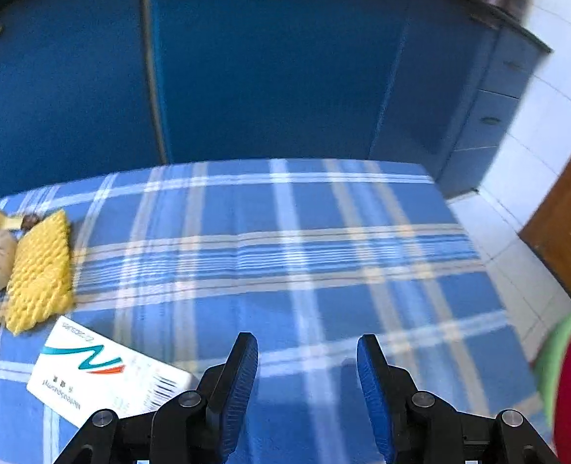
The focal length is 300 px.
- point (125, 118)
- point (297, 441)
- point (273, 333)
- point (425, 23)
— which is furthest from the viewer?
point (425, 23)

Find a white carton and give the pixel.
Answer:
[106, 377]

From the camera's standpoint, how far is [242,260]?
187 mm

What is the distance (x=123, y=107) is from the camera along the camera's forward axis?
38.3cm

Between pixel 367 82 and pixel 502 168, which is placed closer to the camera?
pixel 367 82

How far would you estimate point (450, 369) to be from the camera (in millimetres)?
140

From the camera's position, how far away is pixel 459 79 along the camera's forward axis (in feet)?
2.12

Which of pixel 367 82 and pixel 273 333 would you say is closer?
pixel 273 333

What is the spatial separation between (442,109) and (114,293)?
33.63 inches

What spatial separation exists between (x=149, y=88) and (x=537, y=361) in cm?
56.7

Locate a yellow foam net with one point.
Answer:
(40, 274)

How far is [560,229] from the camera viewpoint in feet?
2.71

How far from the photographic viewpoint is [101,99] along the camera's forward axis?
35.4cm

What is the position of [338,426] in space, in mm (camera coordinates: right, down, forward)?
(24, 92, 121)

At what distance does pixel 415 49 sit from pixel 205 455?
28.36 inches

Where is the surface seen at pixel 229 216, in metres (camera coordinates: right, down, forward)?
(-0.040, -0.011, 0.213)

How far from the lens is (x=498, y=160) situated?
3.454 ft

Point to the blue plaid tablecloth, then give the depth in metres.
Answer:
(297,247), 0.197 metres

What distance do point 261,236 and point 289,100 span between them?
1.302 feet

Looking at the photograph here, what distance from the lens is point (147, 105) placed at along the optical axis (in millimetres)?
402
